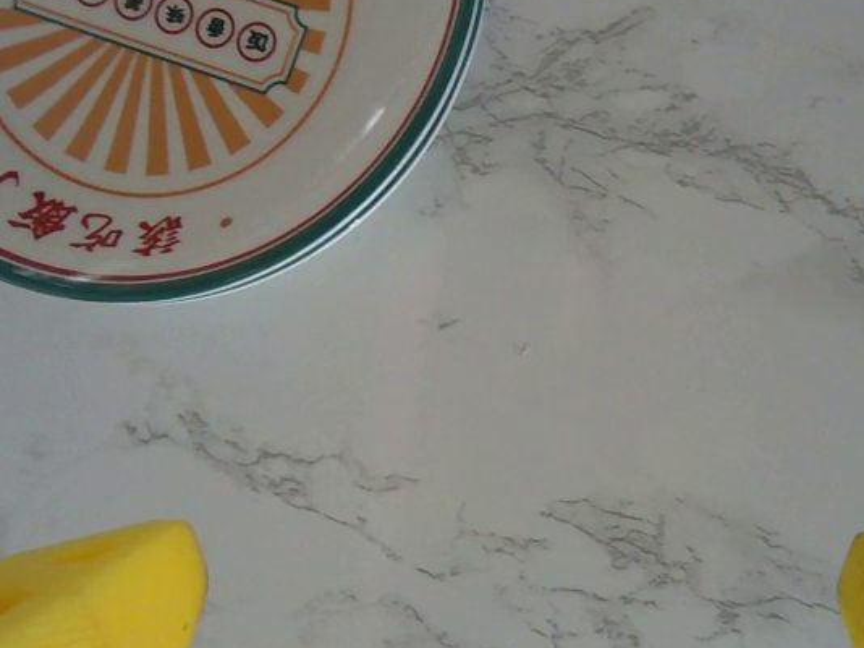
side-to-side offset of the round plate at <203, 130> from fingertips
Use cm. No need to be exact.
The horizontal offset in the image from the tool tip to the round plate at <203, 130> is 10 centimeters to the left.
In the end effector frame, what up/down move lines me up with the round plate at <203, 130>, in cm? No need to be exact.
Aligning the fingers with the round plate at <203, 130>, as seen in the wrist camera, takes a vertical move of 4 centimeters up.
The round plate at <203, 130> — depth, in cm? No need to be exact.
The round plate at <203, 130> lies at roughly 19 centimeters from the camera.
